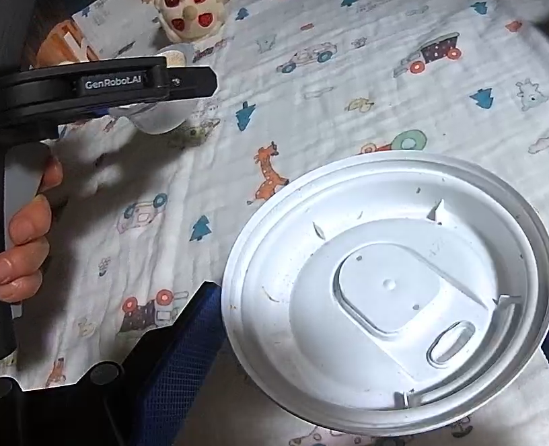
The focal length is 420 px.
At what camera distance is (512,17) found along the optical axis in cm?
25.0

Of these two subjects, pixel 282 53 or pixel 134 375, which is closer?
pixel 134 375

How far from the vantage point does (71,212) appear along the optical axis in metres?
0.35

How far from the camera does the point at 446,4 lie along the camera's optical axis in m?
0.29

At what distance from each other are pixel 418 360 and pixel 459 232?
0.138ft

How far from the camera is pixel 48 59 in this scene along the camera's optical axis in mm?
380

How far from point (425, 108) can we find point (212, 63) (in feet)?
0.77

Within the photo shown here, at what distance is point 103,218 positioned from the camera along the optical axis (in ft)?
1.06

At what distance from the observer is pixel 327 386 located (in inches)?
4.01

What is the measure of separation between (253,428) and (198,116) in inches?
9.85

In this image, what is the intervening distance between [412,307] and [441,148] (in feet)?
0.47

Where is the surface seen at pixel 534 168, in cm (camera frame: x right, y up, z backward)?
(13.3, 2.6, -18.3)

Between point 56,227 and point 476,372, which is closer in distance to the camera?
point 476,372

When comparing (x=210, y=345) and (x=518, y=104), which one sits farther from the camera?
(x=518, y=104)

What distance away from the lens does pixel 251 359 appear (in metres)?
0.11

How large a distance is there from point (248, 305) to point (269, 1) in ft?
1.34

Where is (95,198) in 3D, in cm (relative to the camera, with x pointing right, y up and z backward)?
(-16.1, 1.7, -34.5)

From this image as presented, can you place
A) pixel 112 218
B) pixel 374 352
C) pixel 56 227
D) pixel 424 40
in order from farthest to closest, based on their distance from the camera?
pixel 56 227, pixel 112 218, pixel 424 40, pixel 374 352

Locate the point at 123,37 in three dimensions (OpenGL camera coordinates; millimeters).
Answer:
(-245, 266, -559)

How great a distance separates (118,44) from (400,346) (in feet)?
1.98

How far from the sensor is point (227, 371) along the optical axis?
20.3 cm

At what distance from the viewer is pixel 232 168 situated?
11.21 inches

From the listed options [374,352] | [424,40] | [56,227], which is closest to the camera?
[374,352]
